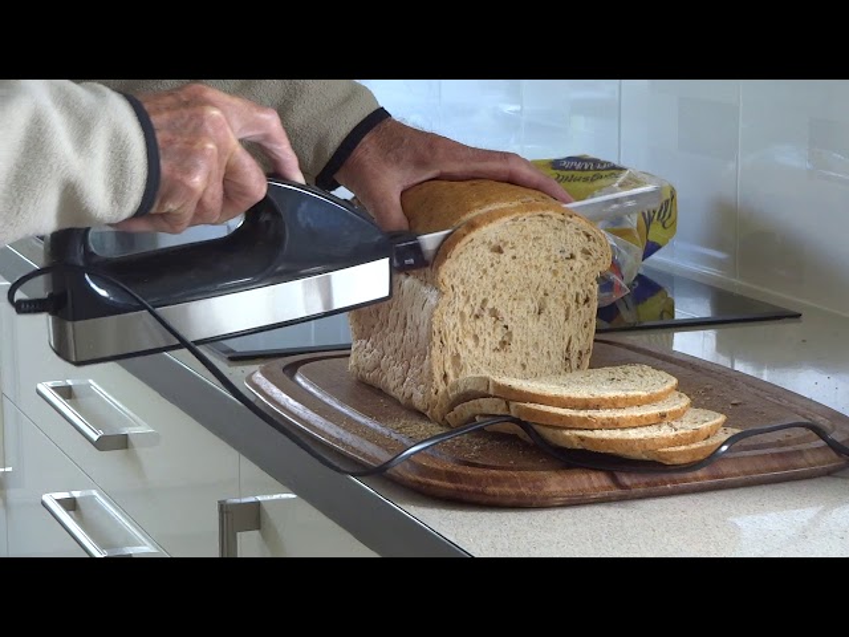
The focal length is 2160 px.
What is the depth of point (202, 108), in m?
1.531
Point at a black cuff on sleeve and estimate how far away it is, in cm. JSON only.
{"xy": [150, 157], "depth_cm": 148.9}
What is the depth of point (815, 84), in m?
2.172
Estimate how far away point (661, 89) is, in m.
2.500
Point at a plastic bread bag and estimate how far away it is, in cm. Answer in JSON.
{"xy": [616, 224], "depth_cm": 226.8}
